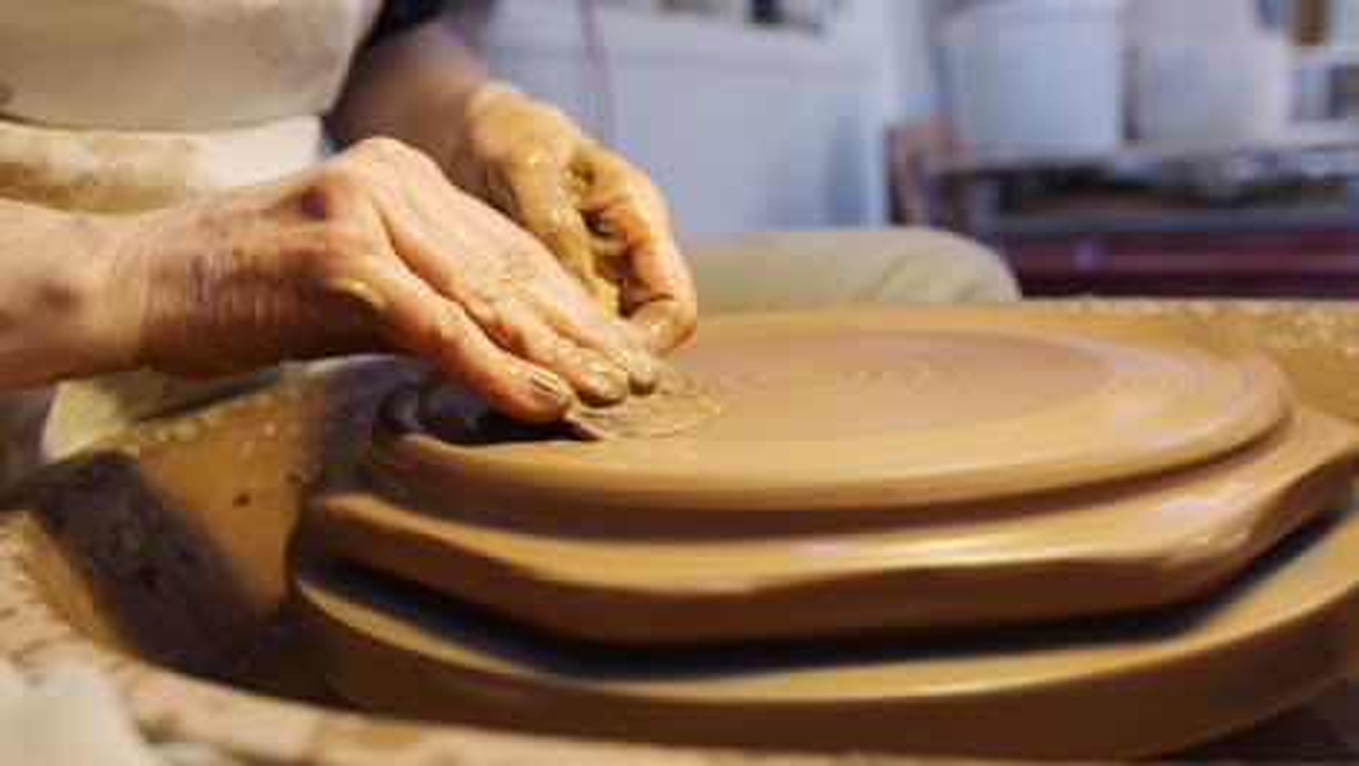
1. how long is the clay disc at (858, 419) actually, not in the image
Use inches. Leave out the unit.
10.8
